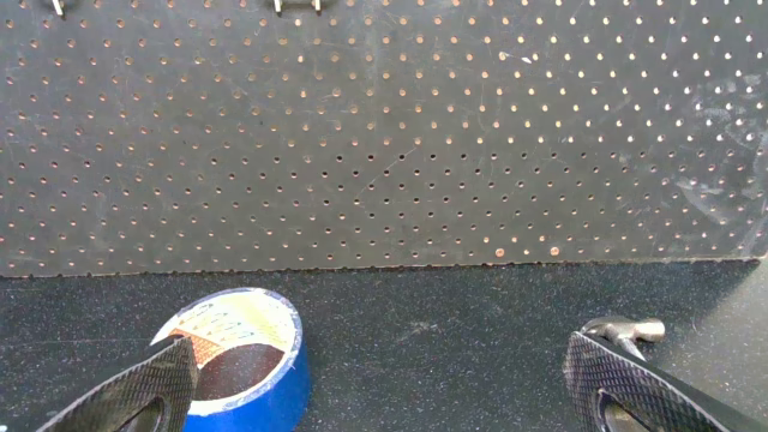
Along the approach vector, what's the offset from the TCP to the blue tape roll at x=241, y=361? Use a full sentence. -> The along-axis distance from the fingertips to the blue tape roll at x=241, y=361 works out to 4.8 inches.
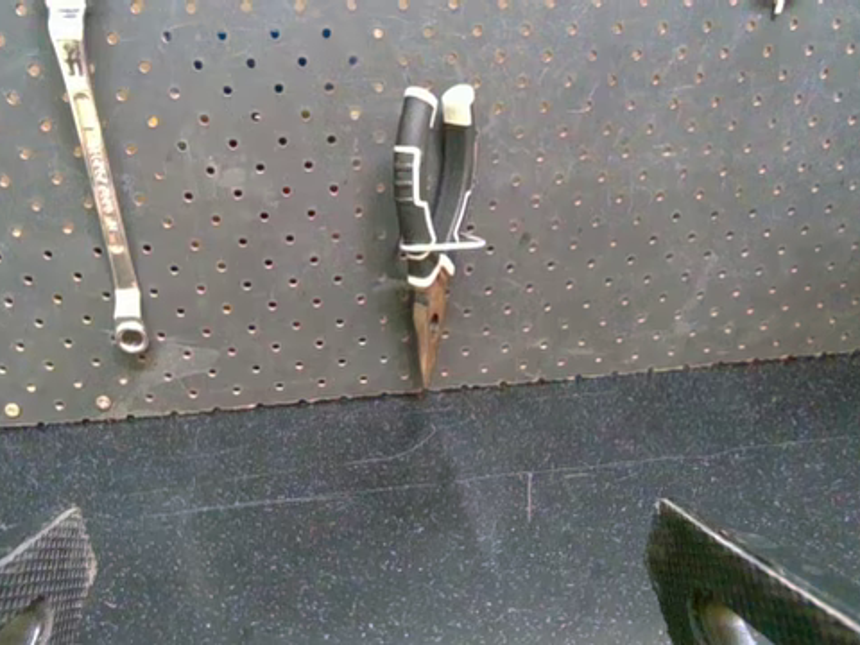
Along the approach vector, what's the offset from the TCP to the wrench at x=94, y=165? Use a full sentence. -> The along-axis distance from the fingertips to the wrench at x=94, y=165 works out to 8.4 inches.
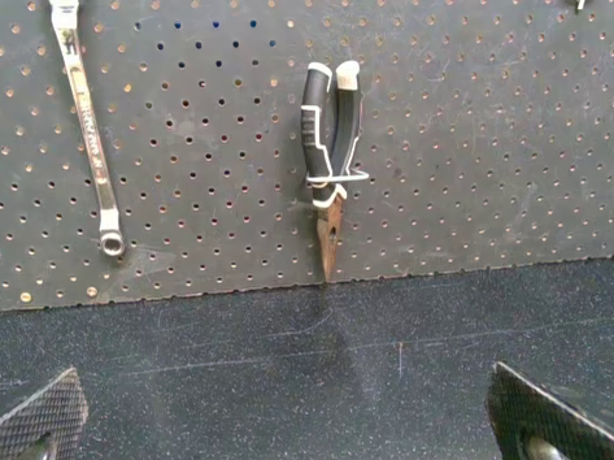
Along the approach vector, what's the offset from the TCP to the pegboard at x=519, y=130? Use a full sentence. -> The along-axis distance from the fingertips to the pegboard at x=519, y=130 works out to 11.4 inches.
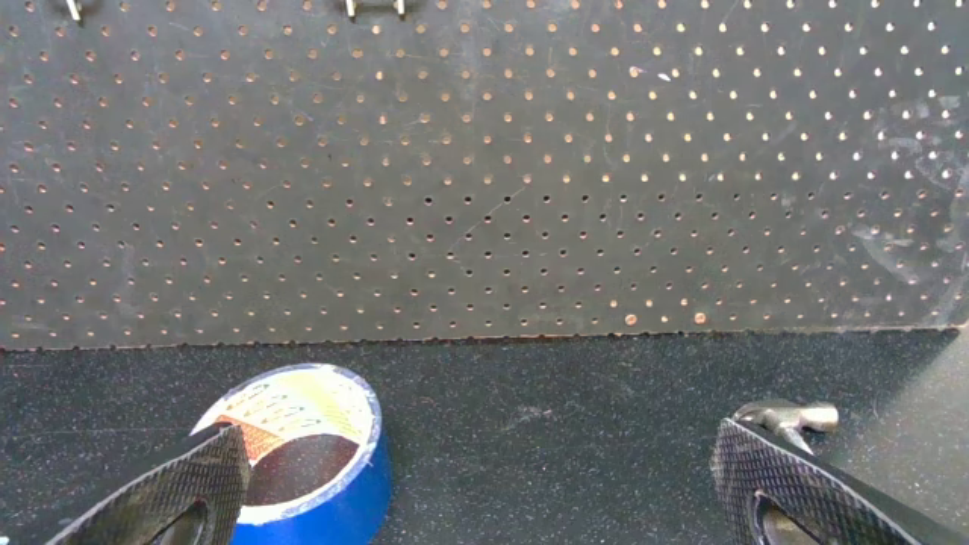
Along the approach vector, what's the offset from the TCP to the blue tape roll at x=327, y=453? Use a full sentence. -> The along-axis distance from the fingertips to the blue tape roll at x=327, y=453 works out to 4.9 inches.
